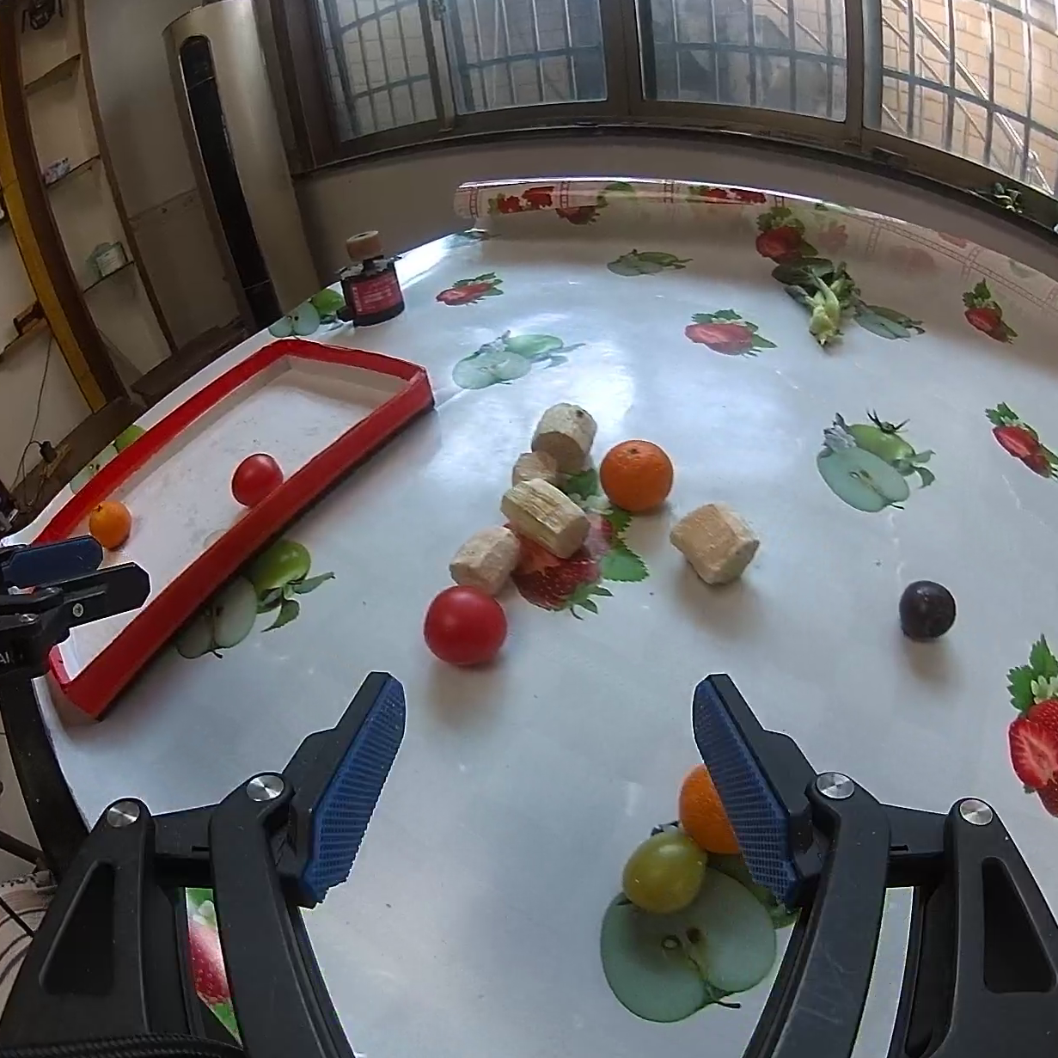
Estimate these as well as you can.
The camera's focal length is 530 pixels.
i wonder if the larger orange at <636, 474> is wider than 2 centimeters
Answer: yes
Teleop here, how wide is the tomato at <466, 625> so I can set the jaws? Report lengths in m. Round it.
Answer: 0.03 meters
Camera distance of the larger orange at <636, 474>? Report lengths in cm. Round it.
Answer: 25 centimeters
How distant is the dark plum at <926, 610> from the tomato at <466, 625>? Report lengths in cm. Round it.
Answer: 20 centimeters
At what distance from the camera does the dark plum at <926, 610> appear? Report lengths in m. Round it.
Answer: 0.18 meters
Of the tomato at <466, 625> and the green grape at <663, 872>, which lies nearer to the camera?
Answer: the green grape
